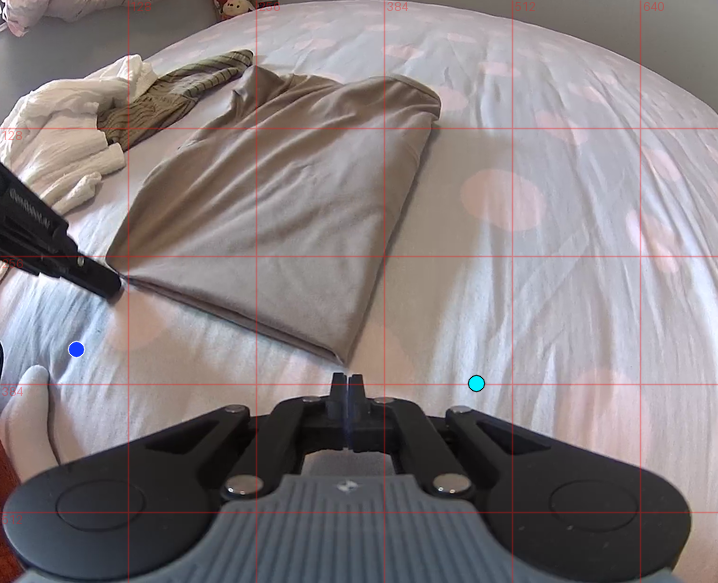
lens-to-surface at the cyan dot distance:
16.4 cm.
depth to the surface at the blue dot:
18.5 cm.
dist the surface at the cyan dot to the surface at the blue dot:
25.7 cm.
